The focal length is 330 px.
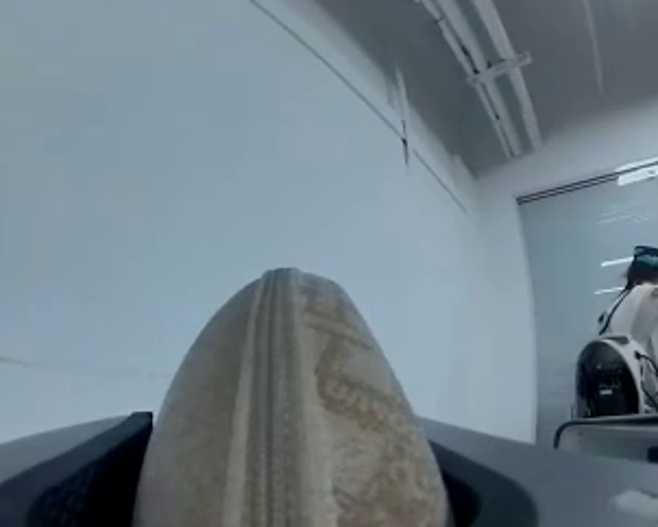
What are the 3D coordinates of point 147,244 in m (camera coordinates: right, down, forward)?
(-0.294, -0.031, 0.480)

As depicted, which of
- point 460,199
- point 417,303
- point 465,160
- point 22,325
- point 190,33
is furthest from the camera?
point 465,160

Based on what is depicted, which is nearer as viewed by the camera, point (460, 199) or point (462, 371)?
point (462, 371)

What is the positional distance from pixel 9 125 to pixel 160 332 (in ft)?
1.328

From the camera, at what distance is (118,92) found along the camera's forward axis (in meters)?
0.464

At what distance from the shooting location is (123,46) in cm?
47.5

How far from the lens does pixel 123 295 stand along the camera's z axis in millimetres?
435

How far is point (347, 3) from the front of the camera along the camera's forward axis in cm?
148.0

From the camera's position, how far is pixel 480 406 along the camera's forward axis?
1.874 m

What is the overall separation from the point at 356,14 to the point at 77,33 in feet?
5.107

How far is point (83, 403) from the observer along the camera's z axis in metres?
0.359

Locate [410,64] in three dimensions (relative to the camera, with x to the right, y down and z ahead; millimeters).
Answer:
(561, -1245, 1941)

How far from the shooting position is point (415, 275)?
51.19 inches

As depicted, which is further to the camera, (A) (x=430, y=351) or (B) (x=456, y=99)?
(B) (x=456, y=99)

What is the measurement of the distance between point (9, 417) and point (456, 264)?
72.87 inches

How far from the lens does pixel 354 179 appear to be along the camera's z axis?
1.049m

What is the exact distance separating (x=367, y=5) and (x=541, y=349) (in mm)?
2355

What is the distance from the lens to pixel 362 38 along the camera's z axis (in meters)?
1.491

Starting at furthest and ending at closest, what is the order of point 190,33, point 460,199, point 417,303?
point 460,199 → point 417,303 → point 190,33

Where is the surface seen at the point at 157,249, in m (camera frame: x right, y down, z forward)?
(-0.281, -0.024, 0.494)

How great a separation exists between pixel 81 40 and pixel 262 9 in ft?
2.037

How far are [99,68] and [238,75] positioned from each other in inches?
13.90

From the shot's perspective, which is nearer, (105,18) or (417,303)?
(105,18)
